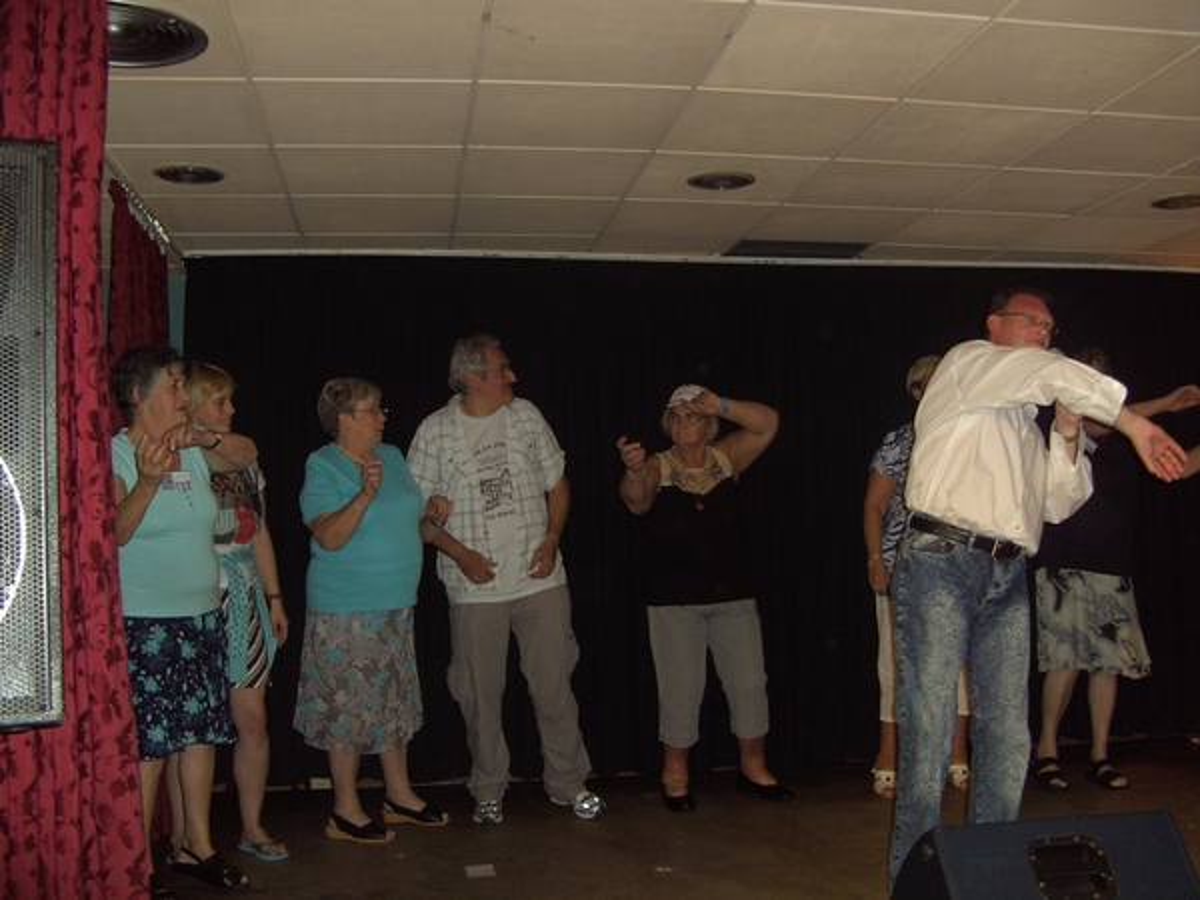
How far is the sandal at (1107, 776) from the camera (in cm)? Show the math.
Endpoints: (1088, 763), (1128, 786)
Physical span ≈ 16.9 cm
Apparent span = sqrt((1128 - 1088)^2 + (786 - 763)^2) = 46 px
Focal length ≈ 1280 px
Distance = focal length * physical span / apparent span = 1280 * 16.9 / 46 = 470.3 cm
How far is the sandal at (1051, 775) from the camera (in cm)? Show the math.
Endpoints: (1031, 773), (1063, 773)
Physical span ≈ 12.4 cm
Apparent span = 1063 - 1031 = 32 px
Distance = focal length * physical span / apparent span = 1280 * 12.4 / 32 = 496.0 cm
